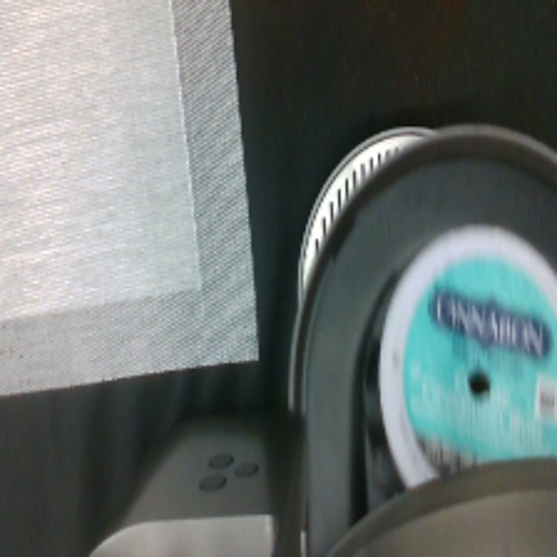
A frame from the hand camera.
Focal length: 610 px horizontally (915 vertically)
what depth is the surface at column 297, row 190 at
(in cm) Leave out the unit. 44.5
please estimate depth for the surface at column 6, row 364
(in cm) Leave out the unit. 49.2
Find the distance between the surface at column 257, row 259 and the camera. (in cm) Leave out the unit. 45.5
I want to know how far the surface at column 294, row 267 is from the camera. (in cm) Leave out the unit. 45.2
